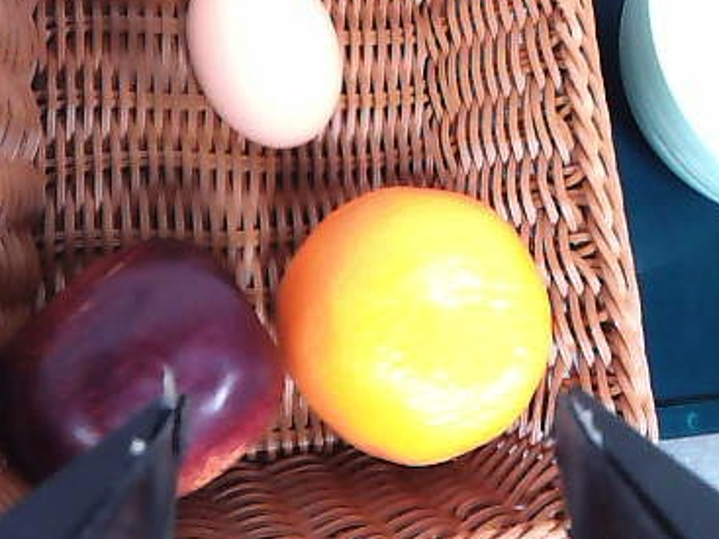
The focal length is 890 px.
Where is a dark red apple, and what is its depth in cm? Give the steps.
Pixel: (151, 308)
Opposite edges: (39, 479), (238, 290)
Size in the image = √((238 − 39)² + (479 − 290)²) = 274 px
Actual size ≈ 6.3 cm
Distance = focal length × actual size / size in the image = 890 × 6.3 / 274 = 20.5 cm
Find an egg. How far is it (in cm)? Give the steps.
Pixel: (265, 57)
Opposite edges: (191, 67), (334, 31)
Size in the image = √((334 − 191)² + (67 − 31)²) = 147 px
Actual size ≈ 4.3 cm
Distance = focal length × actual size / size in the image = 890 × 4.3 / 147 = 26.0 cm
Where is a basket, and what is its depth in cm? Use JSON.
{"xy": [47, 122], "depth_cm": 26.3}
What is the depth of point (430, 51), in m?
0.316
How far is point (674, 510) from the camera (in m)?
0.092
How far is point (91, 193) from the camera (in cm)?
26.6
